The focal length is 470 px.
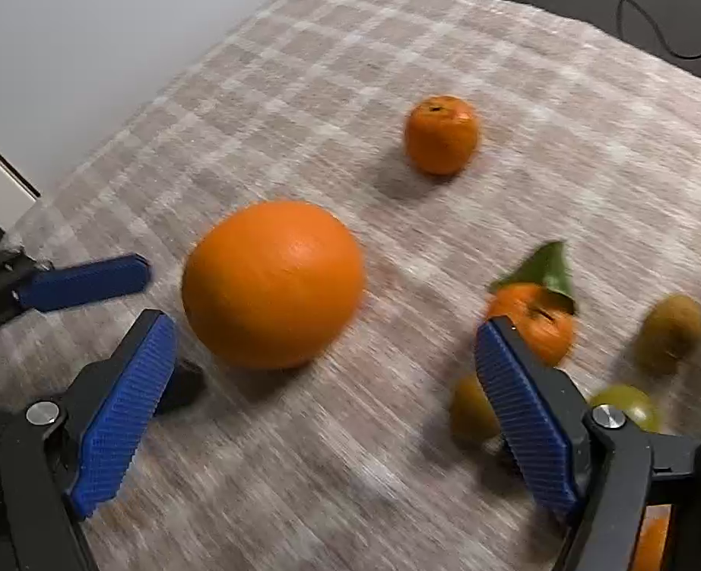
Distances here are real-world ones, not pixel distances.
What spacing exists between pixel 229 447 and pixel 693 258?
0.224 meters

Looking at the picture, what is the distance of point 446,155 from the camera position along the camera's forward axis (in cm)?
21.5

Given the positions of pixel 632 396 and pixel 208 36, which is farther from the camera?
pixel 208 36

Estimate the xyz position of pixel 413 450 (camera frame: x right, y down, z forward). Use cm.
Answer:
(2.5, 6.5, 17.4)

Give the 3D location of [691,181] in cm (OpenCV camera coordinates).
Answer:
(17.8, -4.3, 19.2)

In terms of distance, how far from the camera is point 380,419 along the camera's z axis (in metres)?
0.183

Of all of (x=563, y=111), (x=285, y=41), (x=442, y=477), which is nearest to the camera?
(x=442, y=477)

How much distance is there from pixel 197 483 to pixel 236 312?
0.088 m

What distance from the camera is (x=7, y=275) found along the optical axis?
0.162 metres

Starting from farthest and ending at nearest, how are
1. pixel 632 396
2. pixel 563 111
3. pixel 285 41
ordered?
pixel 285 41, pixel 563 111, pixel 632 396

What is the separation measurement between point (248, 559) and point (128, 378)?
0.122 m

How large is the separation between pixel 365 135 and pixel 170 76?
20.2 cm

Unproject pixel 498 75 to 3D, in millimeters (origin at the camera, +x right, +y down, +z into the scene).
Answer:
(91, -122, 251)

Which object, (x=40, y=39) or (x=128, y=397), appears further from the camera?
(x=40, y=39)

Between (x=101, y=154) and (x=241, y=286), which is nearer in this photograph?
(x=241, y=286)

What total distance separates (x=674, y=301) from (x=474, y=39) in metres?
0.210

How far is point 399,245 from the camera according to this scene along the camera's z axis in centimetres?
21.9

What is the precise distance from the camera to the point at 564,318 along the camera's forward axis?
157 millimetres

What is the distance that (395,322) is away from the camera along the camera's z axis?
0.202 metres

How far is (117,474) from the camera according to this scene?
0.247ft

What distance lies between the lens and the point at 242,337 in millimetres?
161

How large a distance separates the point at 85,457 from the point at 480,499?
0.461 ft

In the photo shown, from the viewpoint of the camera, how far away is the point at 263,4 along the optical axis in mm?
358
